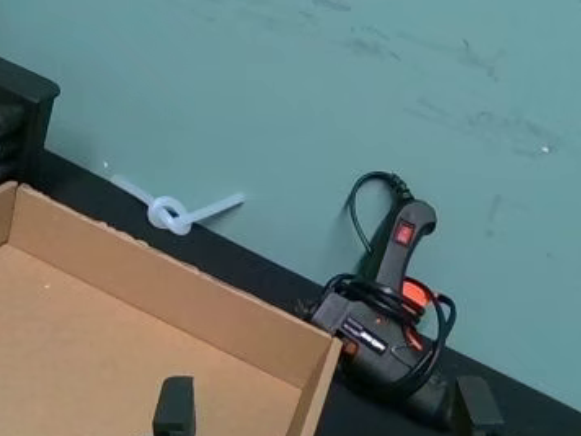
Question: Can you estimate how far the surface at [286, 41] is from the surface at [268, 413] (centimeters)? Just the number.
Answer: 21.4

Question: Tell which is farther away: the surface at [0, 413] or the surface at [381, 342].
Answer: surface at [381, 342]

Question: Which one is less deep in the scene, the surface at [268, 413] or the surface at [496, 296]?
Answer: surface at [268, 413]

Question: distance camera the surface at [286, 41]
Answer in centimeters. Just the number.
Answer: 38.7

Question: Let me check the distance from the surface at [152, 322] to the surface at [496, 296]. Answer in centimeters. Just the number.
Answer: 21.3

